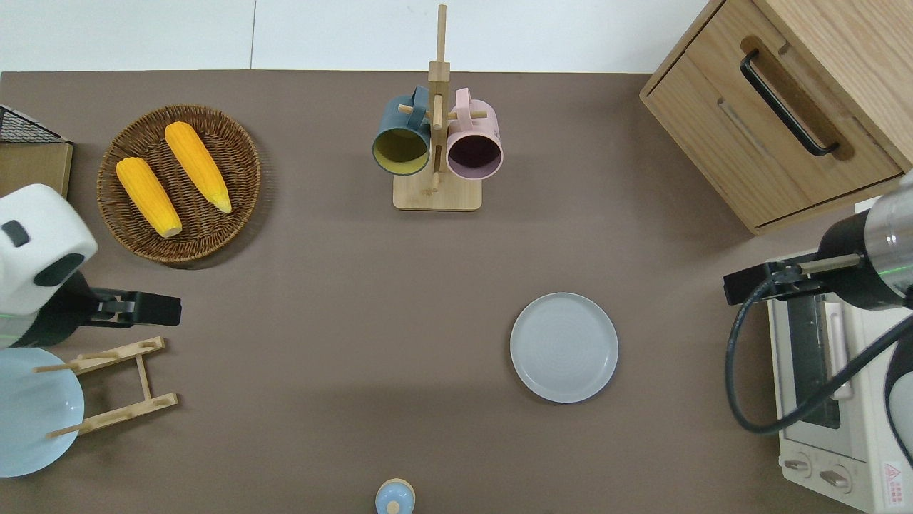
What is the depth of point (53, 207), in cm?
34.8
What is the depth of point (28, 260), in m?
0.331
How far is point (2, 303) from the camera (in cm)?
32.3
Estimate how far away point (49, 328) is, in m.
0.379
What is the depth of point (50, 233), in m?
0.340
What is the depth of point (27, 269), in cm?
33.0
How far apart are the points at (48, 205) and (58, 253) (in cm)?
3.8
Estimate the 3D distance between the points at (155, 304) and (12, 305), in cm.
11.9
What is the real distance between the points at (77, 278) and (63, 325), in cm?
4.0
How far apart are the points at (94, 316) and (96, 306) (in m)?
0.009
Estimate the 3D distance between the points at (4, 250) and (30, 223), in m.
0.023
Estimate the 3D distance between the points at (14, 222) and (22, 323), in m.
0.070
